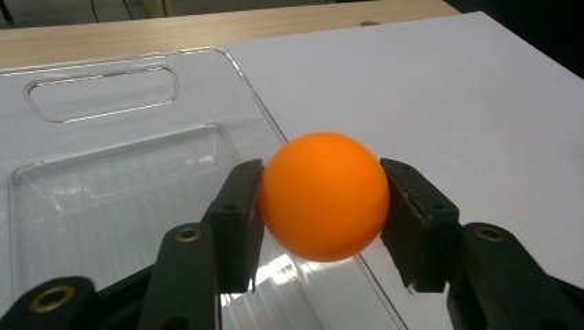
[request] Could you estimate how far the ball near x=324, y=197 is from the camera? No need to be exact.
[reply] 0.07 m.
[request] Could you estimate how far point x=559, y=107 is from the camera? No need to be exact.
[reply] 0.41 m.
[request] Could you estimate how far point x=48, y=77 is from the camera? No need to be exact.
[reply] 0.17 m.
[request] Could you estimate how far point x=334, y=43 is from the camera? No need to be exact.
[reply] 0.39 m.
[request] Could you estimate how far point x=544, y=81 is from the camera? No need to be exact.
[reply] 0.44 m.
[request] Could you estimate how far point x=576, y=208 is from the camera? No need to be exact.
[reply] 0.30 m.
